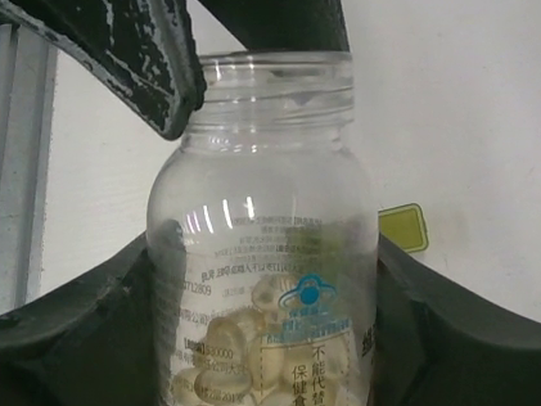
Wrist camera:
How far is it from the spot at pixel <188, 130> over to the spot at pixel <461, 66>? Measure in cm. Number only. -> 31.3
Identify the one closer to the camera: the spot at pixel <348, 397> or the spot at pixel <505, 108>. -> spot at pixel <348, 397>
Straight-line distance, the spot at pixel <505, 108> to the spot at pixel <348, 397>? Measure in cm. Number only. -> 29.9
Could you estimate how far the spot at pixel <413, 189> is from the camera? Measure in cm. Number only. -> 33.0
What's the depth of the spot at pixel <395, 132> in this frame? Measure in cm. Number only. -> 34.5
